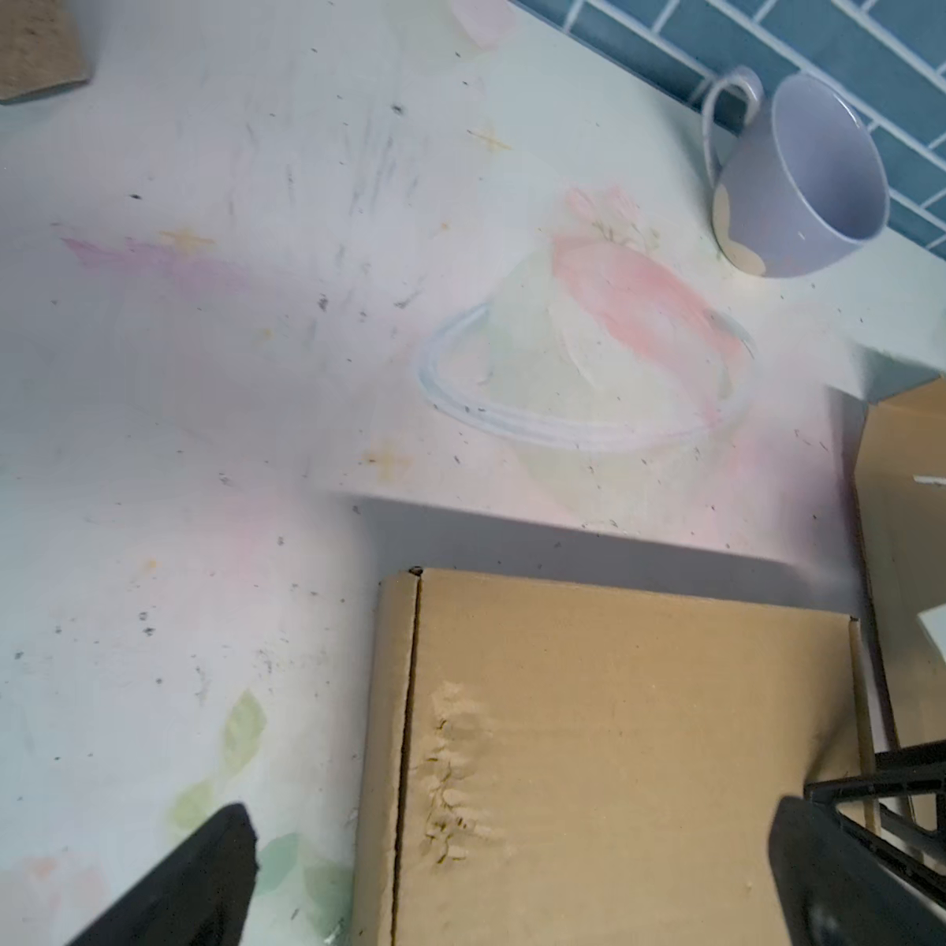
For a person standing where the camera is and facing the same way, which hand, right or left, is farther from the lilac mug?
left
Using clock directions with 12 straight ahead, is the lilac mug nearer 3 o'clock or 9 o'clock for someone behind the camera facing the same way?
3 o'clock
